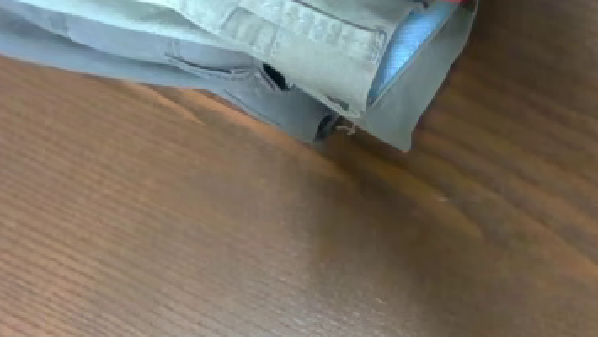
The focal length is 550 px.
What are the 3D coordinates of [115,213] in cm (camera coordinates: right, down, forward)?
(-8.0, 2.0, 25.4)

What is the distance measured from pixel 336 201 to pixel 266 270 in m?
0.042

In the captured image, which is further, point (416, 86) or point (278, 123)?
point (278, 123)

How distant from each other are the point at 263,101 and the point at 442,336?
12.4 centimetres

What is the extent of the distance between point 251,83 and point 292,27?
0.131 feet

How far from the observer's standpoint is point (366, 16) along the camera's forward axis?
6.93 inches

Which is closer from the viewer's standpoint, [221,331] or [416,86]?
[416,86]

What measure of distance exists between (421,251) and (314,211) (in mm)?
51

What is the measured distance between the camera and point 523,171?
236mm

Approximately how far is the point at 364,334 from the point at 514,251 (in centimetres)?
7.4

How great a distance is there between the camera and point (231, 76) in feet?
0.688

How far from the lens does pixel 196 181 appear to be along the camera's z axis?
253 mm

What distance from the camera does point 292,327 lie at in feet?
0.768

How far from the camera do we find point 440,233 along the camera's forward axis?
0.234 metres

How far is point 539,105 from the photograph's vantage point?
0.241 meters

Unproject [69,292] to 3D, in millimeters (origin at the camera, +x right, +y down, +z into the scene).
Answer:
(-98, 54, 249)

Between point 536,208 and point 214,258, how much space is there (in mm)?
144

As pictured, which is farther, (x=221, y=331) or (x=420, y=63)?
(x=221, y=331)

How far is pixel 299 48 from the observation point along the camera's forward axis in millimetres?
184

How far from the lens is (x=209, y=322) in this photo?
0.784 ft

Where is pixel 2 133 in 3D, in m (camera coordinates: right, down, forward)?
(-0.133, -0.015, 0.268)
